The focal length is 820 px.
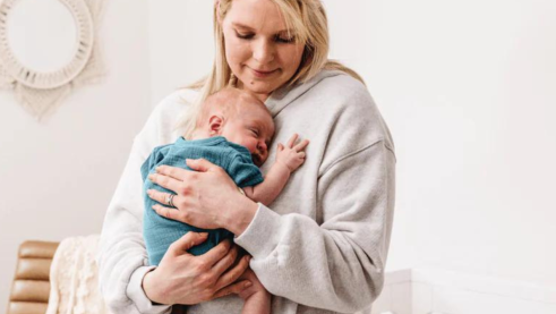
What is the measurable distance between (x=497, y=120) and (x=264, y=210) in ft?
3.78

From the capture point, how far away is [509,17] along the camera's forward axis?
202 centimetres

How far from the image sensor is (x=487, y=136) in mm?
2064

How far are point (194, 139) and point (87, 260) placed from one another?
110 cm

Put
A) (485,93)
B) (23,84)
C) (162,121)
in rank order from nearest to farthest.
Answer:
(162,121) < (485,93) < (23,84)

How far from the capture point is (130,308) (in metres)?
1.16

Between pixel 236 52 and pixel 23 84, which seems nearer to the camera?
pixel 236 52

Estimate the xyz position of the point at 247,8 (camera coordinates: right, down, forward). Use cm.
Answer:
(-4, -21, 115)

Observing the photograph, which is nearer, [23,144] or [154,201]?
[154,201]

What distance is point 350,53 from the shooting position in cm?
236

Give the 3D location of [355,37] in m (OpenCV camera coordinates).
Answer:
(0.22, -0.34, 2.35)

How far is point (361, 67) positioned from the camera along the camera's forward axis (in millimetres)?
2327

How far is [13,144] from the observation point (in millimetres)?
2573

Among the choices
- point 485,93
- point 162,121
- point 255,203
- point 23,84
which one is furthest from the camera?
point 23,84

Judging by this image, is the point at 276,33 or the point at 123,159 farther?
the point at 123,159

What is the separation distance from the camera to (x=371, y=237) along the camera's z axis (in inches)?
42.9

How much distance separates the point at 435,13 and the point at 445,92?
0.70 feet

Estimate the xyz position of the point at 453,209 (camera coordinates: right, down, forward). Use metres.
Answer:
(0.46, 0.14, 2.15)

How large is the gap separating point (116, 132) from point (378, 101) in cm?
103

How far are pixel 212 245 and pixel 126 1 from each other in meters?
1.96

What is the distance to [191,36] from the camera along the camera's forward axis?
9.30ft

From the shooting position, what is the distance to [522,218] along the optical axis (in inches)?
79.3

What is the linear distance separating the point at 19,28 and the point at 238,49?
1.58m
